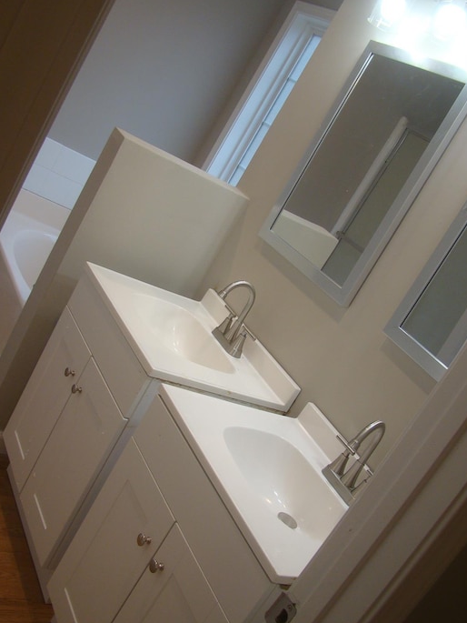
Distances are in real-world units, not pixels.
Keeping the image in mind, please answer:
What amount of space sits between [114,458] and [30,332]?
2.38 ft

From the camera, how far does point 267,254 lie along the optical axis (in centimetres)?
213

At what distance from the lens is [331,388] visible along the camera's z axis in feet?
5.80

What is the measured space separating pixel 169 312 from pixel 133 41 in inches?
86.9

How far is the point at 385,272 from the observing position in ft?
5.56

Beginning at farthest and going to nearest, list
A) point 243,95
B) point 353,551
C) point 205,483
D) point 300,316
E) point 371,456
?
point 243,95
point 300,316
point 371,456
point 205,483
point 353,551

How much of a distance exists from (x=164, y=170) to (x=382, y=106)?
732mm

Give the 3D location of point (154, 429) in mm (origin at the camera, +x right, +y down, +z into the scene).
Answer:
(-191, 288, 1510)

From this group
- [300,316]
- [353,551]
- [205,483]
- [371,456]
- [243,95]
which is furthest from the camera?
[243,95]

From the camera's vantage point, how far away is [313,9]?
11.4ft

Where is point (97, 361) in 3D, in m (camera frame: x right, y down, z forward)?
(-0.40, 0.15, 1.82)

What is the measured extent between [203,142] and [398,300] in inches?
105

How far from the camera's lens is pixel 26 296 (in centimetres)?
247

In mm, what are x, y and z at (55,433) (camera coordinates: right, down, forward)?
(-548, 377, 1922)

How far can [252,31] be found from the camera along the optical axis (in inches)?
148

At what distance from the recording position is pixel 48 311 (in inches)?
86.4

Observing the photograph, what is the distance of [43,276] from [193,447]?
1084mm

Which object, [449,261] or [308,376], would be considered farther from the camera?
[308,376]

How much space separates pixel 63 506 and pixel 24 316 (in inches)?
29.4

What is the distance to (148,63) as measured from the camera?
3.71 m

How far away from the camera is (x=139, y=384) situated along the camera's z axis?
161cm

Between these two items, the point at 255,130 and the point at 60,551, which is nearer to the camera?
the point at 60,551

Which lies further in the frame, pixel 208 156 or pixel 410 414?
pixel 208 156
